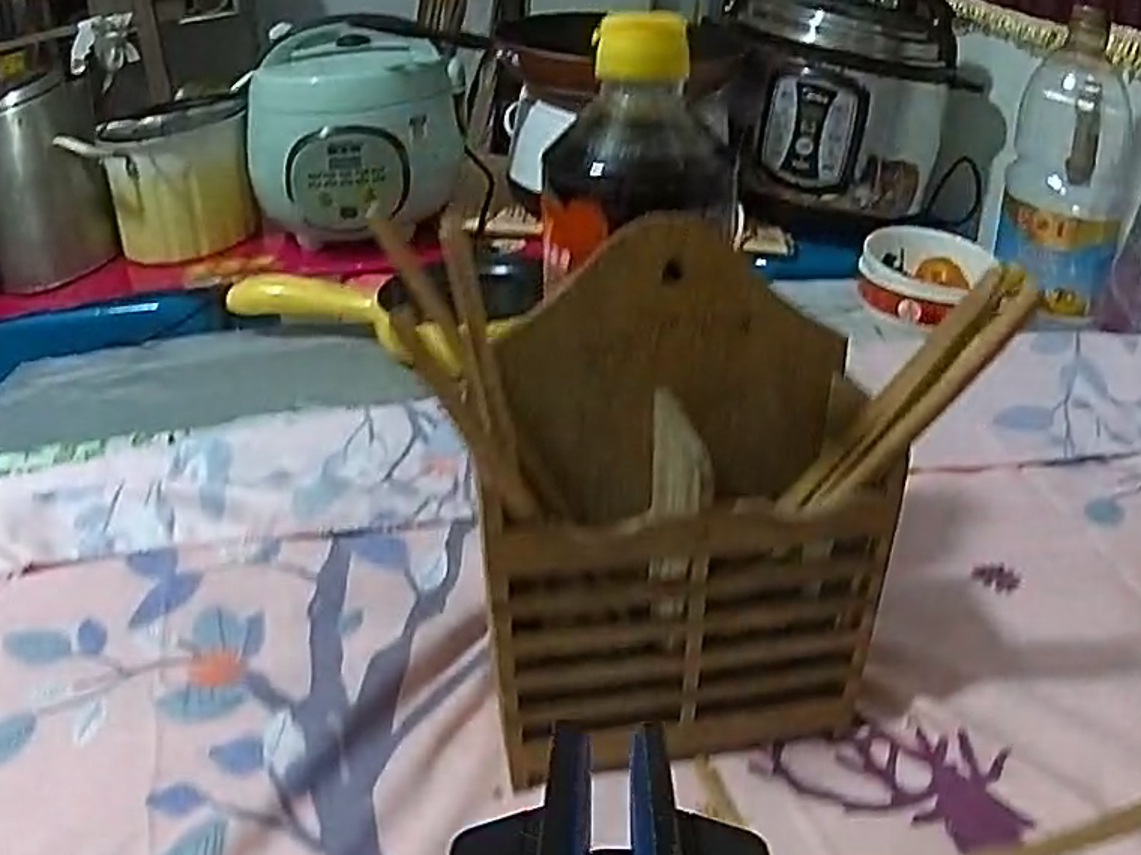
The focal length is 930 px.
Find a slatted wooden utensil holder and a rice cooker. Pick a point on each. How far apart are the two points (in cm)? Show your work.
Slatted wooden utensil holder: at (725, 624), depth ≈ 32.3 cm
Rice cooker: at (350, 117), depth ≈ 75.5 cm
Gap across the image ≈ 48.5 cm
Depth gap = 75.5 − 32.3 = 43.2 cm
Total distance = √(gap across the image² + depth gap²) = √(48.5² + 43.2²) = 64.9 cm
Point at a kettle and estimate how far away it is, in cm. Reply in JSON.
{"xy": [42, 204], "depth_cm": 76.3}
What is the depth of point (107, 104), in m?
1.614
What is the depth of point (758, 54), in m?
0.847
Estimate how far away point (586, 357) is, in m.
0.324
